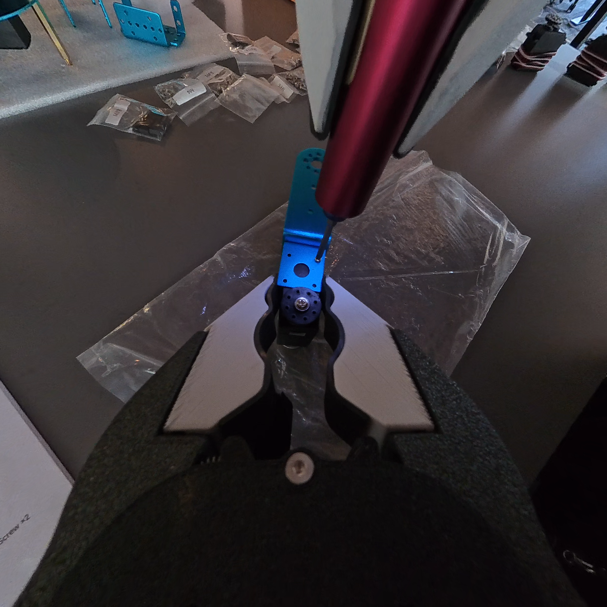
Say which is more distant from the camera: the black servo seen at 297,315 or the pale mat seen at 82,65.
the pale mat
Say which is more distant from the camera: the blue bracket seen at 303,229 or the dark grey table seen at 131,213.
the dark grey table
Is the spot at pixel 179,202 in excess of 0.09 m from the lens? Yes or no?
yes
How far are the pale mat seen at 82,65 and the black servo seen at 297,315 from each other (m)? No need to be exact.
about 0.32 m
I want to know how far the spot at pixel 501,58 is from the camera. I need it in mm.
about 323 mm
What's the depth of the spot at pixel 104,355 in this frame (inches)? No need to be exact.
about 6 in
